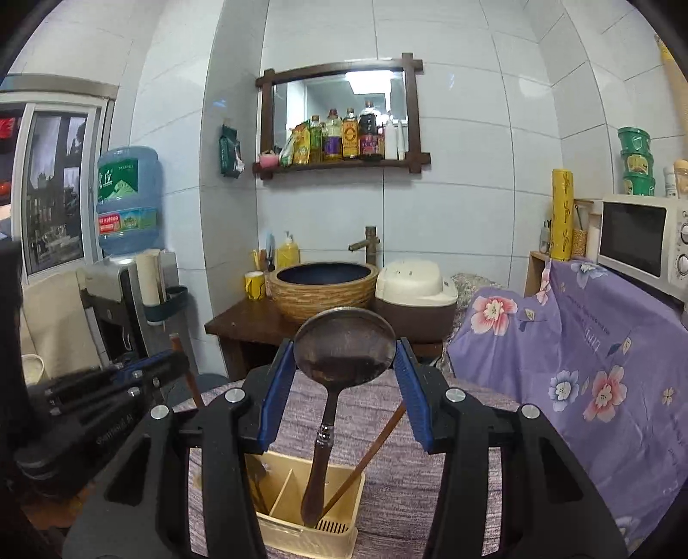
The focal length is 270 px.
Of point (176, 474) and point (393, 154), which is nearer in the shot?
point (176, 474)

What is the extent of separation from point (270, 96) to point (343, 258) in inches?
33.92

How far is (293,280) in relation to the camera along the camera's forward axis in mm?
1008

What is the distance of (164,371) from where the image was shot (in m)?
0.128

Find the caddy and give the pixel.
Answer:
(300, 512)

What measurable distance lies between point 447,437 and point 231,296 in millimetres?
1071

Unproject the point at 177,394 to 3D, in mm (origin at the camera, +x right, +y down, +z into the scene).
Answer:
(-635, 444, 782)

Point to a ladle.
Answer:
(344, 343)

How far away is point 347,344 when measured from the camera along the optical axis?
4.15 inches

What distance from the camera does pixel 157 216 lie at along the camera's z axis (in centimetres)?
80.7

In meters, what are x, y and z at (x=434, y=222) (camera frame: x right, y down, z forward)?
(0.377, -0.228, 1.052)

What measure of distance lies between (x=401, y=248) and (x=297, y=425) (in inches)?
33.82

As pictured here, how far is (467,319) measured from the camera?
0.688 metres

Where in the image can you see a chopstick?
[365, 459]

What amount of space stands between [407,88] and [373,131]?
29.0 cm

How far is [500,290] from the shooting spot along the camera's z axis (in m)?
0.736

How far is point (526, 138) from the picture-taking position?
860mm

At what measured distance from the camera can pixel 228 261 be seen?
98.8 centimetres

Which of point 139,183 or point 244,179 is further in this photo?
point 244,179

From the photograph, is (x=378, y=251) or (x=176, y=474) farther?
(x=378, y=251)
